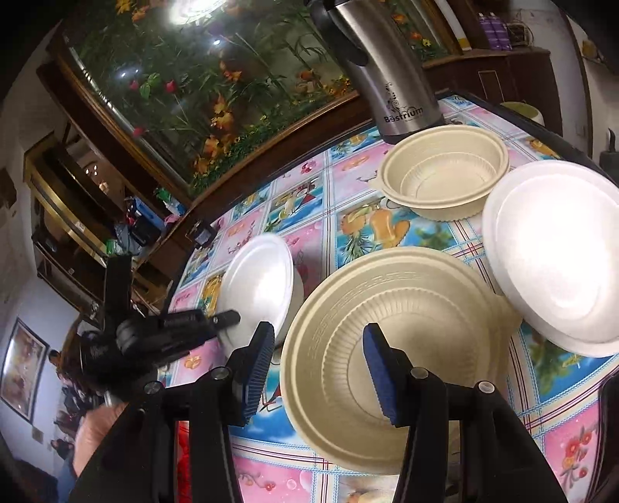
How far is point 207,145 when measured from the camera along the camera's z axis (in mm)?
1111

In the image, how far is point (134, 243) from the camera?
4.690 ft

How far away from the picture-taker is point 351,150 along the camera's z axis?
1.392ft

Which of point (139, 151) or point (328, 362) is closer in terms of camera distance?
point (328, 362)

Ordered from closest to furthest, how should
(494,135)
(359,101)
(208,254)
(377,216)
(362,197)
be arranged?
(494,135) → (377,216) → (362,197) → (208,254) → (359,101)

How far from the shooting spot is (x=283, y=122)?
1.066 metres

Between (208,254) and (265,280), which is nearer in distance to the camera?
(265,280)

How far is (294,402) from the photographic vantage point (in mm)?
141

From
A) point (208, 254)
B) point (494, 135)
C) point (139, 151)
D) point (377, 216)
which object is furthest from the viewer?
point (139, 151)

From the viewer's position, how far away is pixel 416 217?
0.233 m

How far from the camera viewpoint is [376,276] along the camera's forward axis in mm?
171

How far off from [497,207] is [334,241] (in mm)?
191

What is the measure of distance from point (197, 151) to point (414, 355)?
4.835 ft

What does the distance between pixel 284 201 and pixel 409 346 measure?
361 mm

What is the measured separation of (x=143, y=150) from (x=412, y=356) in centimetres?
167.0

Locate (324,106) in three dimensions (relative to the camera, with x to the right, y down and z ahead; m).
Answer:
(0.043, -0.779, 0.969)

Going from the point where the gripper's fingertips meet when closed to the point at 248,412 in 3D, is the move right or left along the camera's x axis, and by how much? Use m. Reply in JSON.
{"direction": "left", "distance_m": 0.025}

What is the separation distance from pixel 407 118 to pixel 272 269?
308 millimetres

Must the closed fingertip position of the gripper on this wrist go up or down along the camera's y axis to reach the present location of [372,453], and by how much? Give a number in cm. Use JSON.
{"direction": "down", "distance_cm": 7.0}

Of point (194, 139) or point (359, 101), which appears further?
point (194, 139)

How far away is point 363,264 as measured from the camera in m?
0.173

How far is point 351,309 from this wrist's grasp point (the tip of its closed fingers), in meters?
0.058

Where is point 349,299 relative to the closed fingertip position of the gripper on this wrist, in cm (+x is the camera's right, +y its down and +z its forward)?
(2.4, -1.2, 4.9)

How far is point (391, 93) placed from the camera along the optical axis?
0.281m

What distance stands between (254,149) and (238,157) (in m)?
0.107

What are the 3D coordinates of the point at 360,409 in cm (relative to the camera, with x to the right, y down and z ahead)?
(3.3, 10.6, 15.0)

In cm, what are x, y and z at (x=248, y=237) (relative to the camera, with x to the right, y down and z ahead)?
(-13.0, -5.5, 44.1)
